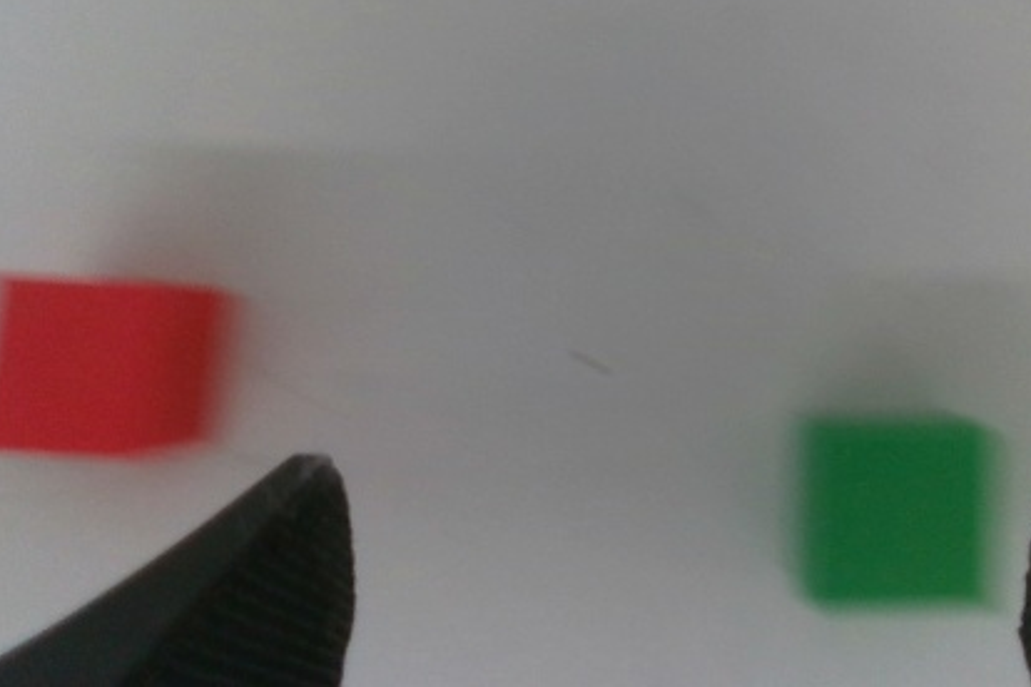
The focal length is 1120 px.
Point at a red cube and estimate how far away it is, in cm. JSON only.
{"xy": [105, 367], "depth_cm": 28.7}
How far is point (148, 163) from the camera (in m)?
0.37
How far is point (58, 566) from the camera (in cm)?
35.8
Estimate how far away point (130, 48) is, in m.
0.37
